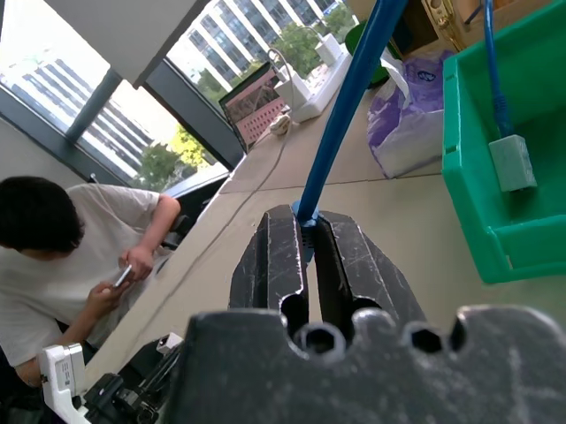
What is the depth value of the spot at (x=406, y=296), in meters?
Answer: 0.068 meters
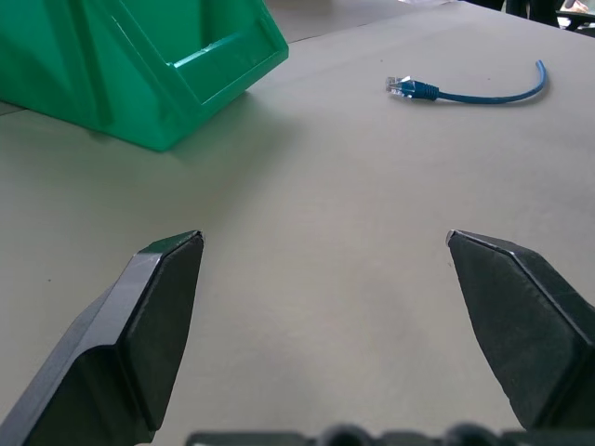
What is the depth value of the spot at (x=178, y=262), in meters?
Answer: 0.083 meters
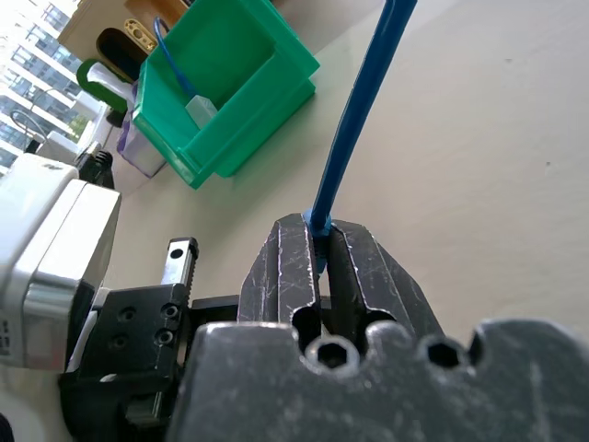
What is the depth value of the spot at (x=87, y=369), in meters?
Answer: 0.107 meters
